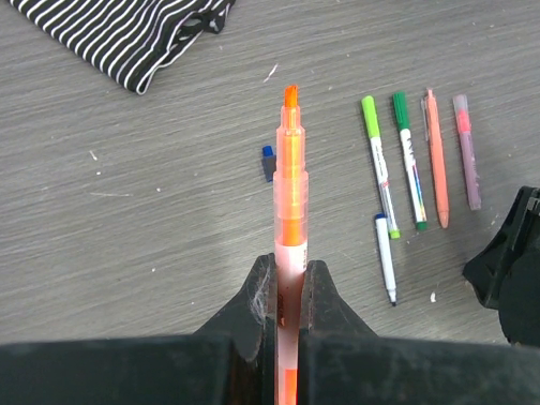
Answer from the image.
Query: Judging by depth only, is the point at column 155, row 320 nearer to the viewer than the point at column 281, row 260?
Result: no
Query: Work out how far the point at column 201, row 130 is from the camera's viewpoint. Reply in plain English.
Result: The point at column 201, row 130 sits about 0.405m away.
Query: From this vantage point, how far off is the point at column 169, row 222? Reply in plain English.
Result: Close to 0.384m.
